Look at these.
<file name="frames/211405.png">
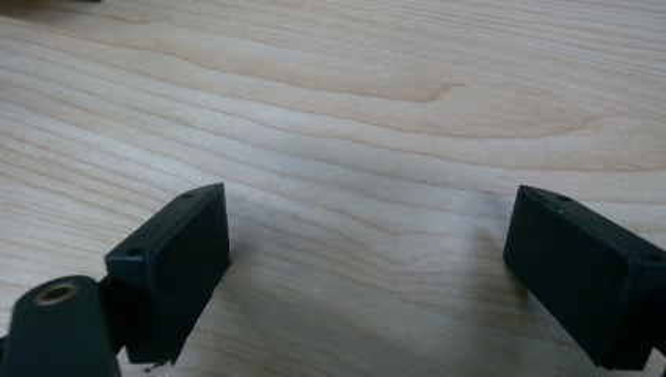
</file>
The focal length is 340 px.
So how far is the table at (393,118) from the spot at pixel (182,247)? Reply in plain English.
The real-world distance between the table at (393,118) and the spot at pixel (182,247) is approximately 8.5 centimetres.
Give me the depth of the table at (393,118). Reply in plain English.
In this image, the depth of the table at (393,118) is roughly 12.4 centimetres.
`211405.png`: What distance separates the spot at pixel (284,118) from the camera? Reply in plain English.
The distance between the lens and the spot at pixel (284,118) is 12.5 centimetres.
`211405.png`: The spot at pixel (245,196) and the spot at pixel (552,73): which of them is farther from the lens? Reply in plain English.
Of the spot at pixel (245,196) and the spot at pixel (552,73), the one with the larger depth is the spot at pixel (552,73).
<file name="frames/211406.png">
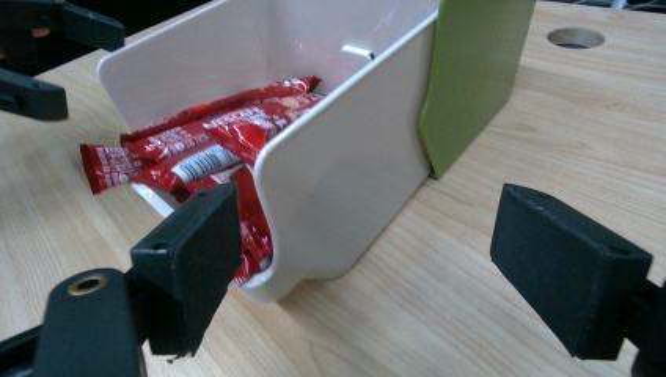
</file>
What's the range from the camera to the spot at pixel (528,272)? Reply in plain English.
The distance between the lens and the spot at pixel (528,272) is 8.5 centimetres.
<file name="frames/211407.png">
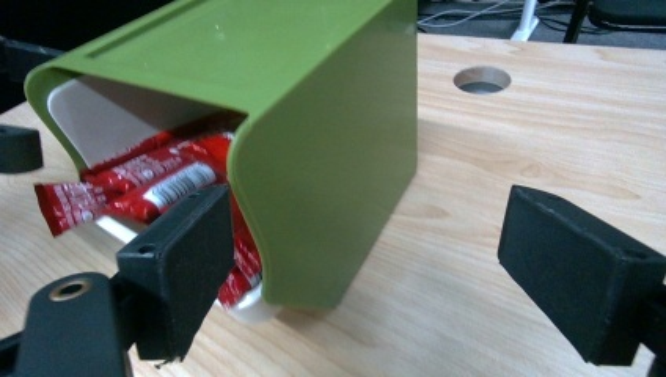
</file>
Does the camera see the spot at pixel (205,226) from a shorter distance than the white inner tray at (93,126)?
yes
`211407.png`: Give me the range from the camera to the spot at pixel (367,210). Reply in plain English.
As far as I can tell, the spot at pixel (367,210) is 18.6 centimetres from the camera.
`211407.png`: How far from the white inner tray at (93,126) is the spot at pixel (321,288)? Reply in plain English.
The real-world distance between the spot at pixel (321,288) and the white inner tray at (93,126) is approximately 14.3 centimetres.
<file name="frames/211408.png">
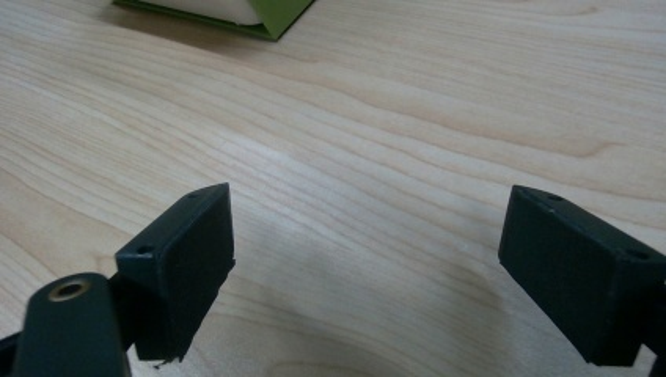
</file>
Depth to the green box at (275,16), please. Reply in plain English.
Measured from the camera, the green box at (275,16) is 17.8 centimetres away.
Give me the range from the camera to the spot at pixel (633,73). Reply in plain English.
Looking through the camera, the spot at pixel (633,73) is about 15.3 centimetres away.
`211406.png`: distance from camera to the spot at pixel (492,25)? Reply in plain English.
The z-distance from the camera to the spot at pixel (492,25) is 19.4 centimetres.
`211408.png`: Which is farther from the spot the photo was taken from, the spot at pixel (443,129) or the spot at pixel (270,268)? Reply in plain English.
Of the spot at pixel (443,129) and the spot at pixel (270,268), the one sitting further away is the spot at pixel (443,129).
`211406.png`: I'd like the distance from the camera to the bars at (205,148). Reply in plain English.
The bars at (205,148) are at a depth of 16.4 centimetres.
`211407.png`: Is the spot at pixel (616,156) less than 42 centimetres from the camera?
yes
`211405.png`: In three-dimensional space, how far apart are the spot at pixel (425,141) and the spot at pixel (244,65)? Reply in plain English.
The distance separating the spot at pixel (425,141) and the spot at pixel (244,65) is roughly 7.8 centimetres.
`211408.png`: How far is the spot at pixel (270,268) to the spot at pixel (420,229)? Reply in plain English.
The segment joining the spot at pixel (270,268) and the spot at pixel (420,229) has a length of 5.3 centimetres.
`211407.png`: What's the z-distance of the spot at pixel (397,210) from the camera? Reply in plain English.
Measured from the camera, the spot at pixel (397,210) is 22.8 centimetres away.
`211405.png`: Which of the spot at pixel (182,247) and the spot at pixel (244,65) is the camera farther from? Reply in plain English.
Comparing the spot at pixel (182,247) with the spot at pixel (244,65), the object at greater depth is the spot at pixel (244,65).
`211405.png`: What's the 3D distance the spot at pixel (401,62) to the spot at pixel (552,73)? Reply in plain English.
The vector from the spot at pixel (401,62) to the spot at pixel (552,73) has a length of 5.9 centimetres.
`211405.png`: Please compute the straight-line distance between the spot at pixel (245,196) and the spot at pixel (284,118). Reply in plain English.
The spot at pixel (245,196) and the spot at pixel (284,118) sit about 3.4 centimetres from each other.
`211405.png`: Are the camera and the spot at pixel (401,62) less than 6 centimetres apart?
no
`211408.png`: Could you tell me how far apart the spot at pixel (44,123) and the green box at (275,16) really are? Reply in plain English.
The straight-line distance between the spot at pixel (44,123) and the green box at (275,16) is 12.7 centimetres.
